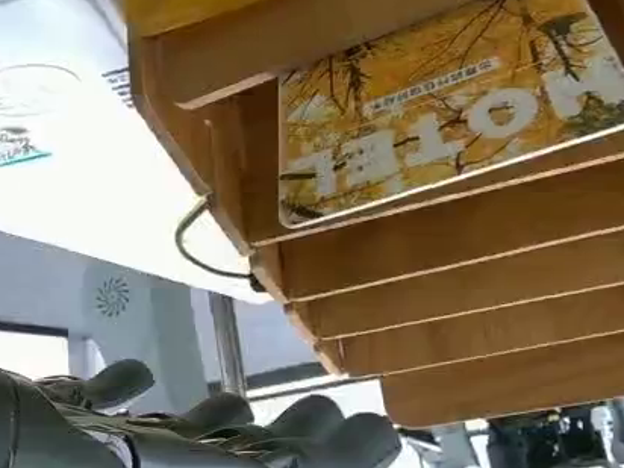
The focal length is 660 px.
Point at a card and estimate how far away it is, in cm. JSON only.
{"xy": [455, 96], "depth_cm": 10.7}
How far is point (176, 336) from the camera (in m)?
1.501
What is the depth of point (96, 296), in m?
1.545
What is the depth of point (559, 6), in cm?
10.8
